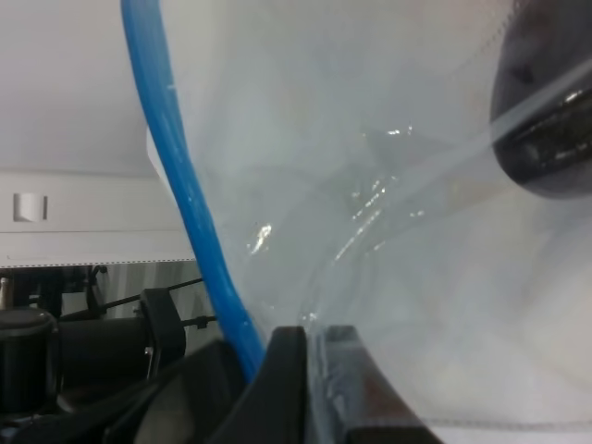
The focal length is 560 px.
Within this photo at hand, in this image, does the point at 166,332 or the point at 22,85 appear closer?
the point at 166,332

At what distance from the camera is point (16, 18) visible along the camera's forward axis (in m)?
0.800

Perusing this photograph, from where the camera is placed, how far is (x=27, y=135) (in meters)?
0.919

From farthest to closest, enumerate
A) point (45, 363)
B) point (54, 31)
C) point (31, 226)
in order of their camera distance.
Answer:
1. point (31, 226)
2. point (54, 31)
3. point (45, 363)

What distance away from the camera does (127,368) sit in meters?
0.583

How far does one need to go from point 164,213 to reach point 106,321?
1.062 meters

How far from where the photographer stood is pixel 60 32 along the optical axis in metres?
0.828

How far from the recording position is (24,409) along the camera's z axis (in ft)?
1.681

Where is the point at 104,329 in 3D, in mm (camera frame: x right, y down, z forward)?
(-198, 109, 586)

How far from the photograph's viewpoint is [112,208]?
61.61 inches

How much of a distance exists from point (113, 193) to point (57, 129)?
633mm

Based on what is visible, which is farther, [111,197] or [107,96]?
[111,197]

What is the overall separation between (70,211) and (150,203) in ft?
0.691

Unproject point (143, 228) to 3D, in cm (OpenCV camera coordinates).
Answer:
(-44.0, 0.9, 164.0)

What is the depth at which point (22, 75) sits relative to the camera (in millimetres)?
854

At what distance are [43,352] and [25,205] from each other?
106.7cm

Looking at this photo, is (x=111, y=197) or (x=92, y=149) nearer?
(x=92, y=149)

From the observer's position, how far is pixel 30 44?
32.53 inches

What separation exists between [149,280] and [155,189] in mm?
3027

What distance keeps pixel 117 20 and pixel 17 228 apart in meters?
0.855

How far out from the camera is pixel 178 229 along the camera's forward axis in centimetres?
168.8

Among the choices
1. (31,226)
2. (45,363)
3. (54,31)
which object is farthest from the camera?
(31,226)

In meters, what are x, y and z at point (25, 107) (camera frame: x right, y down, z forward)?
(-0.424, -0.186, 0.889)
